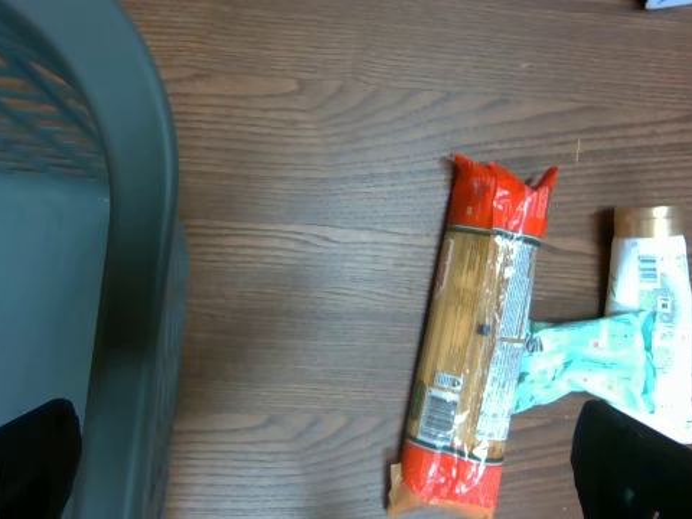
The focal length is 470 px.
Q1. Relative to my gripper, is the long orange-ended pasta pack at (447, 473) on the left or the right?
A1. right

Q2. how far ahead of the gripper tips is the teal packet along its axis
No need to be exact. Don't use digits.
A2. ten inches

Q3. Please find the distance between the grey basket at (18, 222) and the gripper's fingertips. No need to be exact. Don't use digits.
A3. fourteen inches

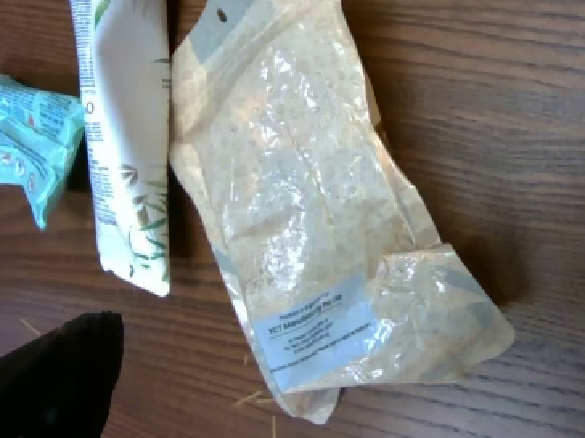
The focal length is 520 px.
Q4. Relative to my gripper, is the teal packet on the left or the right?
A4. left

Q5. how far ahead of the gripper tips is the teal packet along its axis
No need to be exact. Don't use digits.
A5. nine inches

